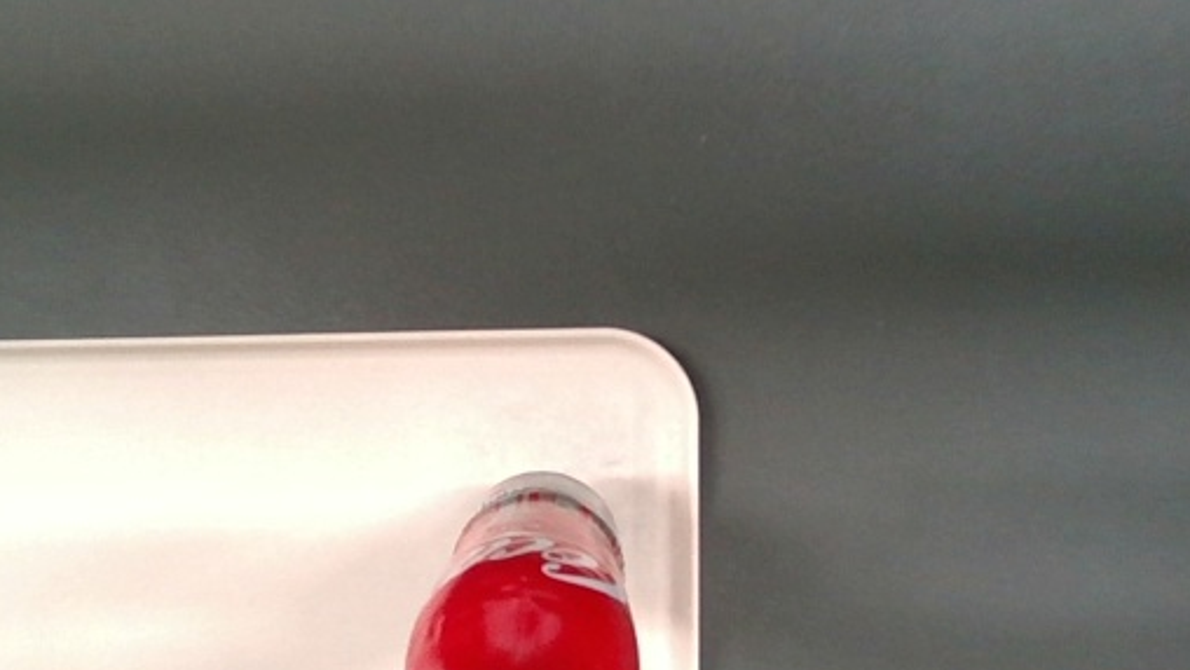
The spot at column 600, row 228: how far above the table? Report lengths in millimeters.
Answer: around 0 millimetres
